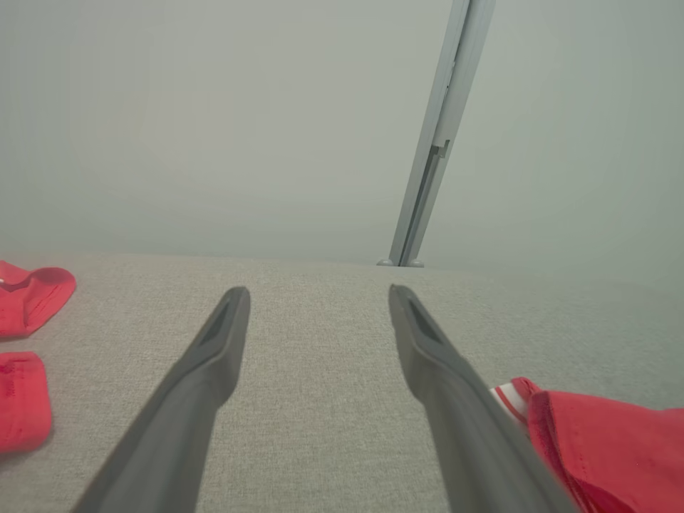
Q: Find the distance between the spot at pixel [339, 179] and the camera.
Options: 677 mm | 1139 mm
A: 677 mm
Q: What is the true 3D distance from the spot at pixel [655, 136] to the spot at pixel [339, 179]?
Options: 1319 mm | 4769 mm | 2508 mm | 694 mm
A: 694 mm
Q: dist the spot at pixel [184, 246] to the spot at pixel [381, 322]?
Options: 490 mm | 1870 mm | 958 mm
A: 490 mm
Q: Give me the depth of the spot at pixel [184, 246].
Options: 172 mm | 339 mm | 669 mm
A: 669 mm
